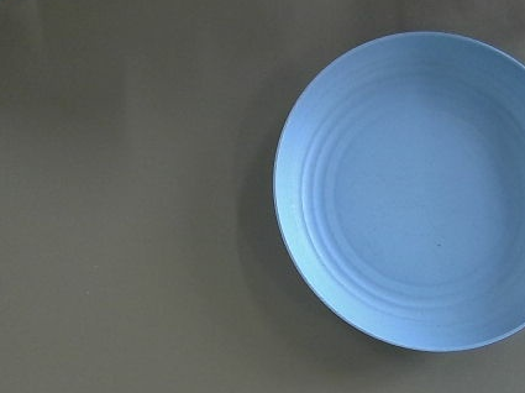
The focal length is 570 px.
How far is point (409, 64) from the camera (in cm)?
41.7
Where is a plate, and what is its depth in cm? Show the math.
Location: (432, 178)
Opposite edges: (432, 32), (432, 350)
Size in the image = 350 - 32 = 318 px
Actual size ≈ 22.4 cm
Distance from the camera = focal length * actual size / size in the image = 570 * 22.4 / 318 = 40.2 cm
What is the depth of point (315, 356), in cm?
40.1
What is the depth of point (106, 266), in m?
0.391
